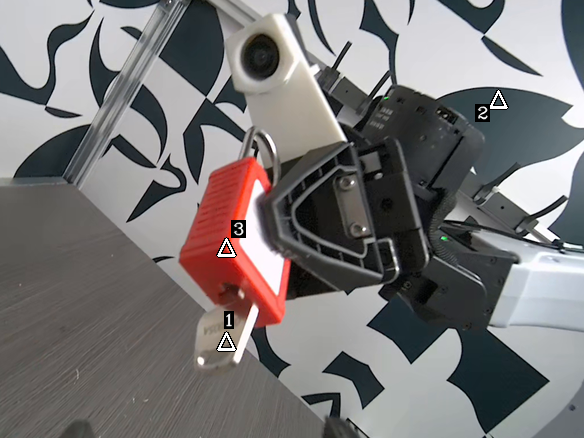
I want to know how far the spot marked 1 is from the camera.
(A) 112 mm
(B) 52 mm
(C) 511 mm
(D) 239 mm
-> A
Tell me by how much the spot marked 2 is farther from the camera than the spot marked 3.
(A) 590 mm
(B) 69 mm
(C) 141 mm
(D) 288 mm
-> A
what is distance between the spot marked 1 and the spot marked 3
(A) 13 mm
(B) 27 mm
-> B
